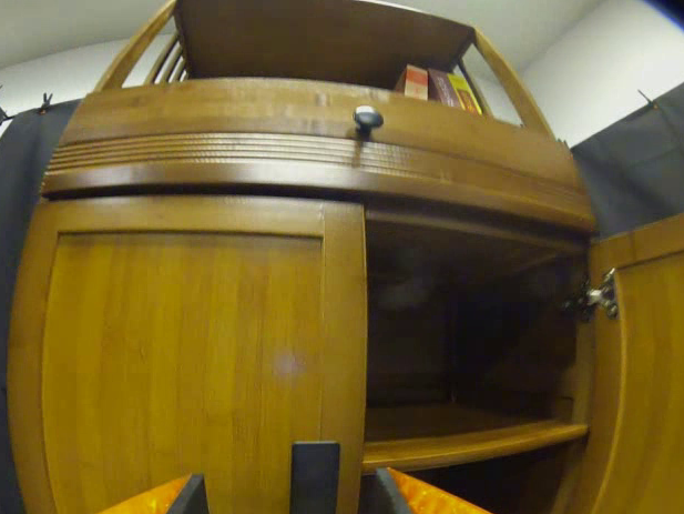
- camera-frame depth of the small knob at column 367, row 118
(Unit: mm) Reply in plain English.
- Estimated at 295 mm.
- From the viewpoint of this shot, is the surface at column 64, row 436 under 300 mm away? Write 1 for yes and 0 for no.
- 1
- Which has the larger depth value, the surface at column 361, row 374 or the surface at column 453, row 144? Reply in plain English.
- The surface at column 453, row 144, by depth.
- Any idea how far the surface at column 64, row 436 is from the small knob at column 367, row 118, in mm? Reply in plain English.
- About 385 mm, straight-line.
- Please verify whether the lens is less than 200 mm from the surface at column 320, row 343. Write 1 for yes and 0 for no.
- 0
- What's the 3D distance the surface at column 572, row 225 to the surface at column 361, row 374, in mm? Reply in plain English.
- It comes to 293 mm.
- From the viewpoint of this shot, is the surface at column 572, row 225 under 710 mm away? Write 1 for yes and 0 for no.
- 1
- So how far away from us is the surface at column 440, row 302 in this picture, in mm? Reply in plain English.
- About 616 mm.
